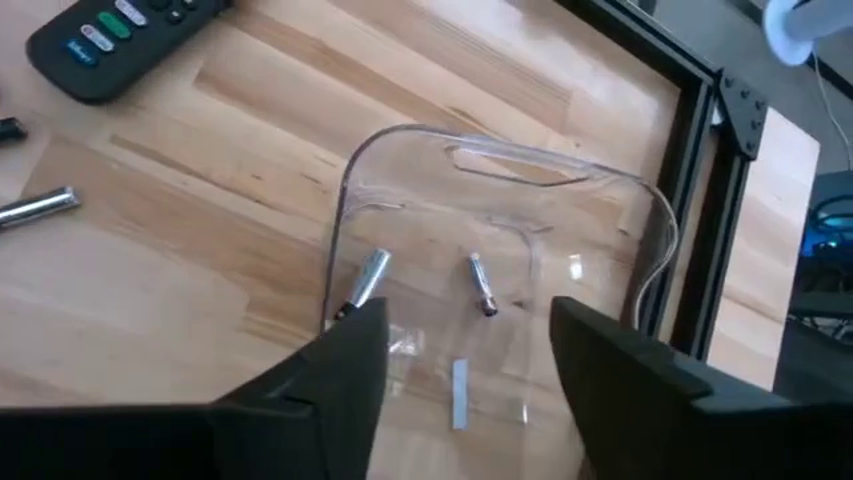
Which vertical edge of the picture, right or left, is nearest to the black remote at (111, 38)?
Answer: left
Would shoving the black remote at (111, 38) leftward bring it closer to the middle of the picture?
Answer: no
